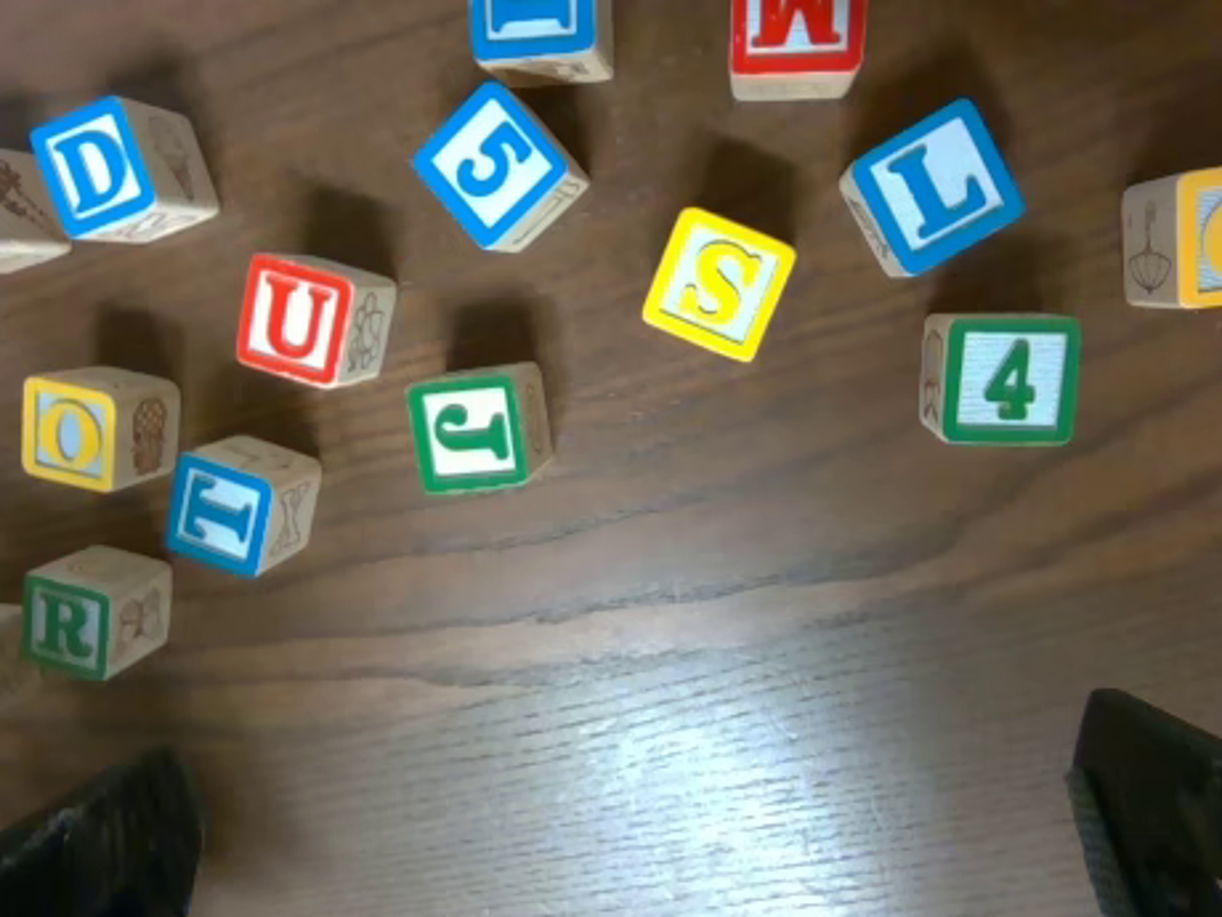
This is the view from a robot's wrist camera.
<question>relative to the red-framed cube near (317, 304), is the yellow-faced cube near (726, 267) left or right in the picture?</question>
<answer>right</answer>
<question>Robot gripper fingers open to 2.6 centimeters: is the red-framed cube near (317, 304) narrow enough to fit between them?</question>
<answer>no</answer>
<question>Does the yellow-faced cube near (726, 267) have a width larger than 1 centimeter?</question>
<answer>yes</answer>
